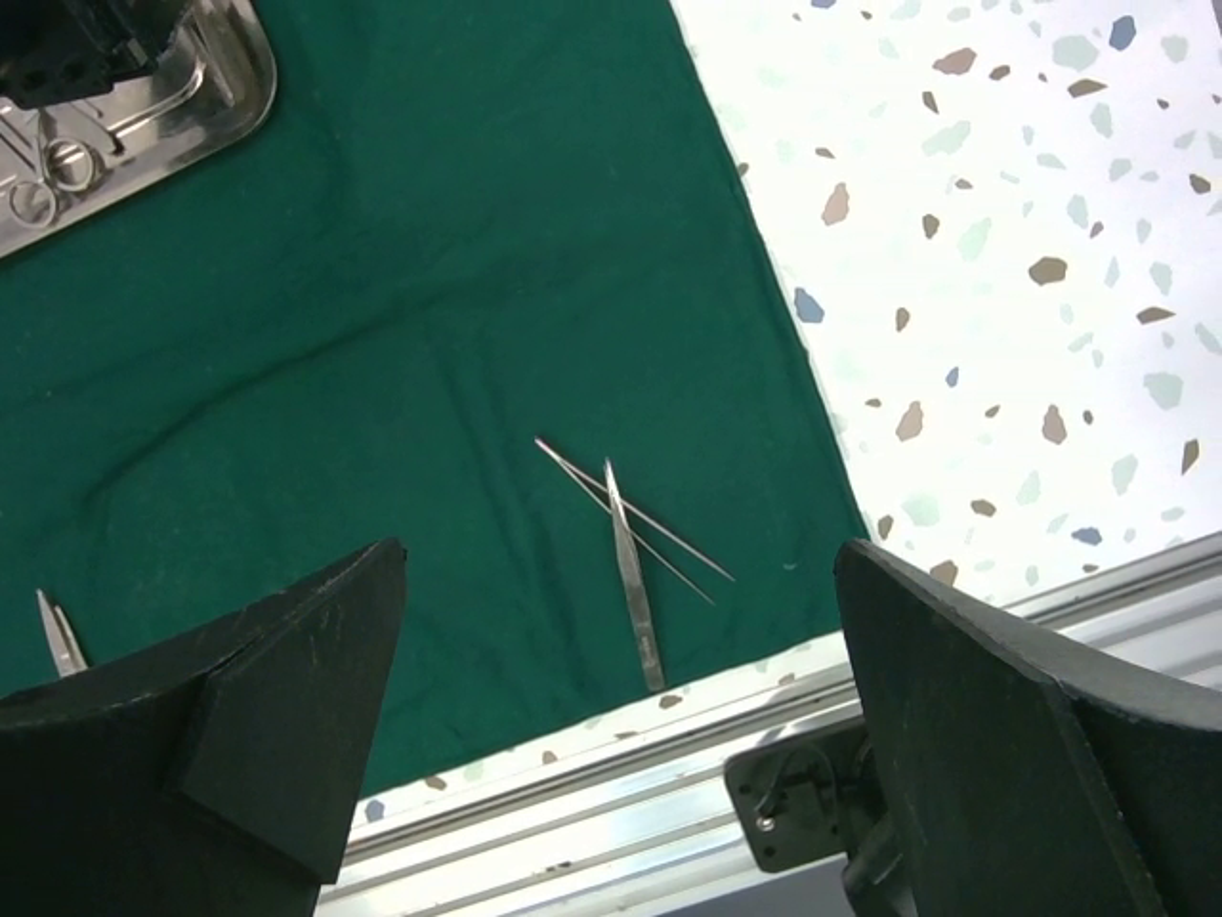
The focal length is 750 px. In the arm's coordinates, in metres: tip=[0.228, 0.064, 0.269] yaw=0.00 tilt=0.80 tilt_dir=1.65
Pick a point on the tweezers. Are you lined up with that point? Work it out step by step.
Tweezers: at (65, 650)
Going straight down, the gripper lands at: (665, 466)
Offset right in the image: about -0.354 m
Offset up in the image: about -0.111 m
Image right, in the arm's axes = (cos(yaw), sin(yaw)) = (cos(0.00), sin(0.00)) = (1.000, 0.000)
Image up, in the arm's axes = (-sin(yaw), cos(yaw)) = (0.000, 1.000)
Move = offset right * image right + offset up * image up = -0.354 * (1.000, 0.000) + (-0.111) * (0.000, 1.000) = (-0.354, -0.111) m
Goal = tip + move = (0.228, 0.064) + (-0.354, -0.111) = (-0.126, -0.047) m
Length of the move = sqrt((-0.354)^2 + (-0.111)^2) = 0.371 m
Lined up (within 0.02 m)? 0.371 >= 0.02, so no
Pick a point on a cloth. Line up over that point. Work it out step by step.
Cloth: at (478, 243)
Going straight down, the gripper lands at: (665, 466)
Offset right in the image: about -0.099 m
Offset up in the image: about 0.117 m
Image right, in the arm's axes = (cos(yaw), sin(yaw)) = (cos(0.00), sin(0.00)) = (1.000, 0.000)
Image up, in the arm's axes = (-sin(yaw), cos(yaw)) = (0.000, 1.000)
Move = offset right * image right + offset up * image up = -0.099 * (1.000, 0.000) + 0.117 * (0.000, 1.000) = (-0.099, 0.117) m
Goal = tip + move = (0.228, 0.064) + (-0.099, 0.117) = (0.129, 0.181) m
Length of the move = sqrt((-0.099)^2 + 0.117^2) = 0.153 m
Lined up before moving (within 0.02 m)? 0.153 >= 0.02, so no
